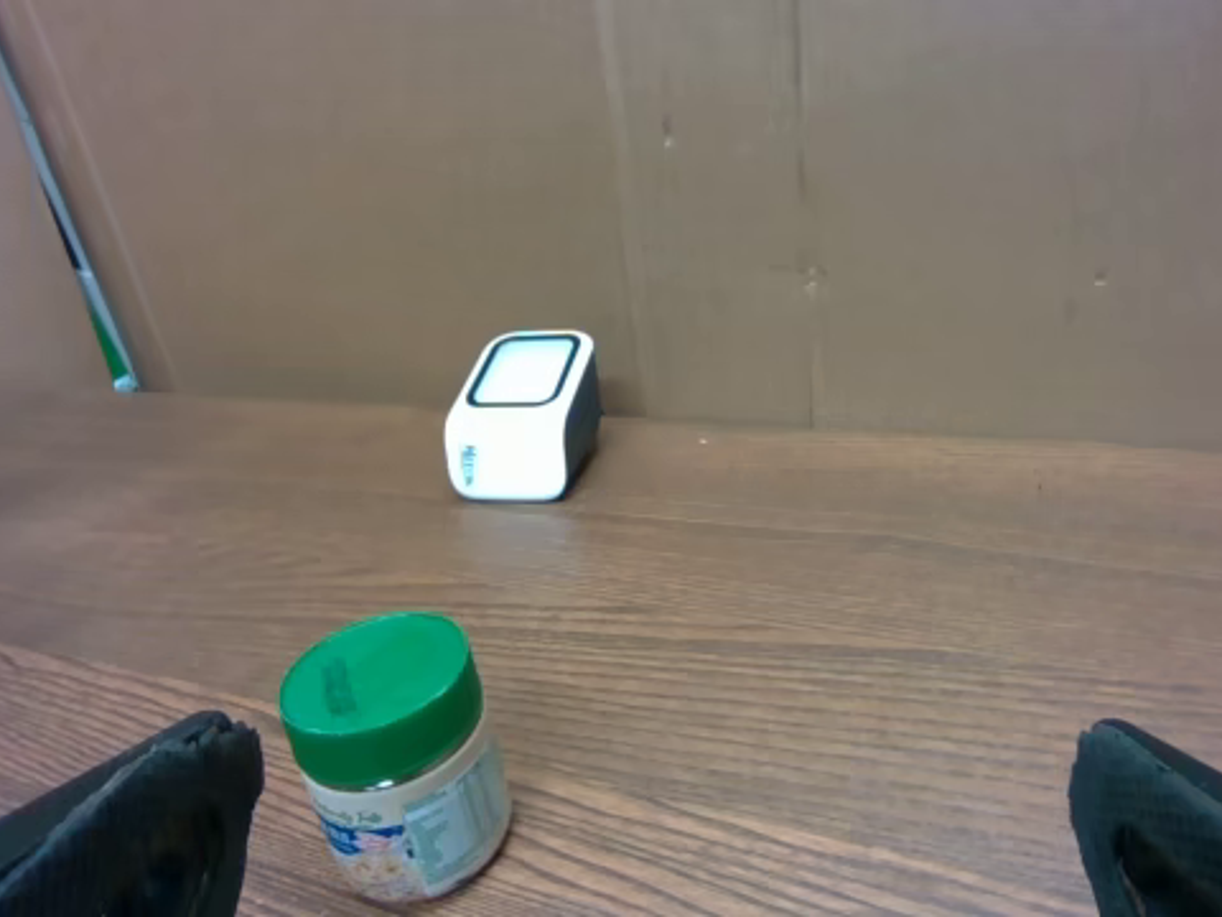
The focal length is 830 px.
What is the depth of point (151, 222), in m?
0.867
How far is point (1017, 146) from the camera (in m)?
0.516
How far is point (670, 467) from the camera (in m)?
0.608
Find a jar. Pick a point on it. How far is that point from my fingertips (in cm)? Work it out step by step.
Where the fingertips would meet: pixel (678, 758), depth ~ 9.5 cm
Jar: pixel (385, 714), depth ~ 26.3 cm
Forward = object depth - fingertip depth = 26.3 - 9.5 = 16.8 cm
Right of the fingertips ~ -9.4 cm
Down from the fingertips ~ 4.8 cm
Straight-line distance = sqrt(forward**2 + right**2 + down**2) = sqrt(16.8**2 + (-9.4)**2 + 4.8**2) = 19.8 cm
